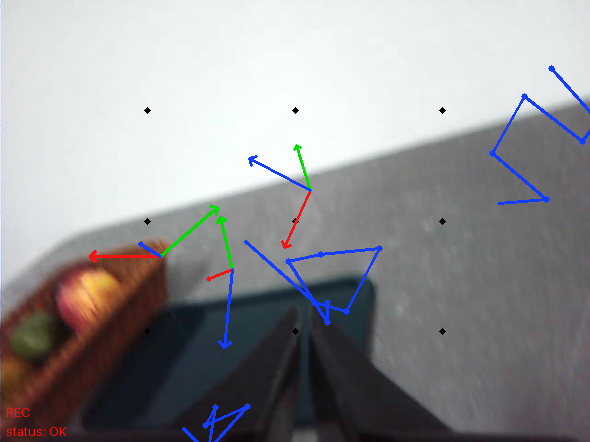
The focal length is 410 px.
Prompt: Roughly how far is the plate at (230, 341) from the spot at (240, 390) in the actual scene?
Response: Around 347 millimetres

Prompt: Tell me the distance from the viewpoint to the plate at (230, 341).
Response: Around 408 millimetres

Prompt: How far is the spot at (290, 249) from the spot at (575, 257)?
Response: Around 308 millimetres

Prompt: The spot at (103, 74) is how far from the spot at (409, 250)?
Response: Around 646 millimetres

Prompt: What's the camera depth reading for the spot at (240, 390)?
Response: Around 78 millimetres

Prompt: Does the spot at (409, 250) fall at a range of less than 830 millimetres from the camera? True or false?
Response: True

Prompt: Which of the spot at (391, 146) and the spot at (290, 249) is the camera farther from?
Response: The spot at (391, 146)

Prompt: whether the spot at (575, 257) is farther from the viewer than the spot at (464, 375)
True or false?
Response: True

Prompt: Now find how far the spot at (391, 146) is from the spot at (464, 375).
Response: Around 483 millimetres

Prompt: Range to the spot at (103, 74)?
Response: Around 760 millimetres

